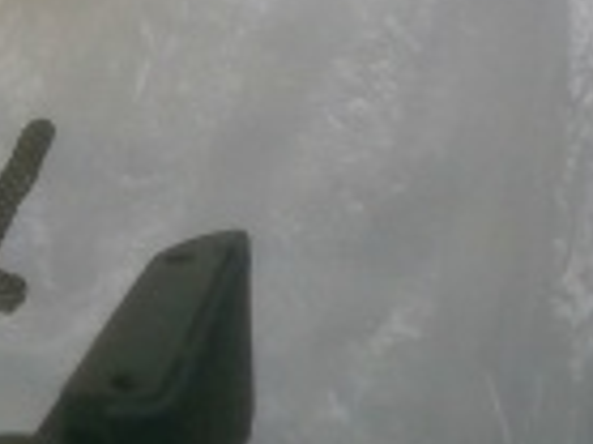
### From this vantage point, how far off is the spot at pixel (590, 322) (cm)?
14.9

### distance camera the spot at pixel (40, 313)
Give it in cm.
15.8

### The spot at pixel (31, 155) — depth (cm)?
17.3

### Where along the depth axis is the spot at pixel (573, 219), counting from the camera (cm)?
15.8

### How far off is the spot at pixel (501, 283) from whoever took this picture (cm)?
15.3

### Give the depth of the spot at pixel (369, 134) relative to the camera. Give it in cm.
16.7

